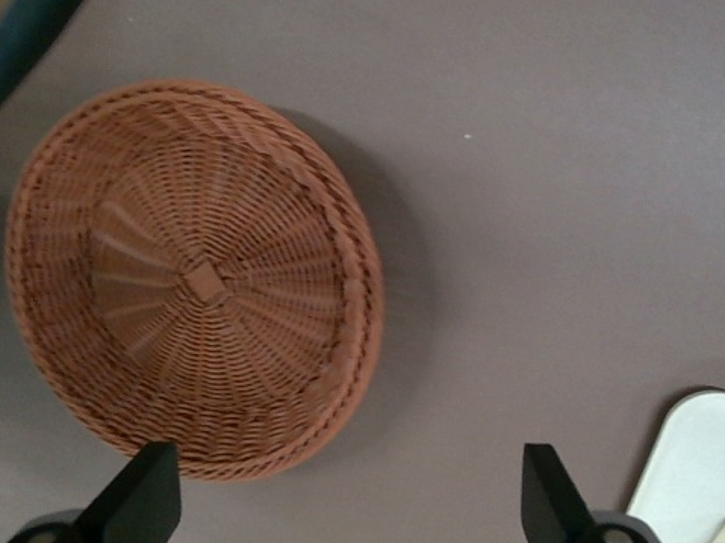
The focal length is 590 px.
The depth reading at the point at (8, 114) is 19 inches.
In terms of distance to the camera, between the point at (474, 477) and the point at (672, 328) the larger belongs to the point at (474, 477).
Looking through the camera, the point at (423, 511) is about 19 inches away.
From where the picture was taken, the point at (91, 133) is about 17 inches away.
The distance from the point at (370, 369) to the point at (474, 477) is 5 inches.
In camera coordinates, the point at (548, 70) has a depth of 15 inches.
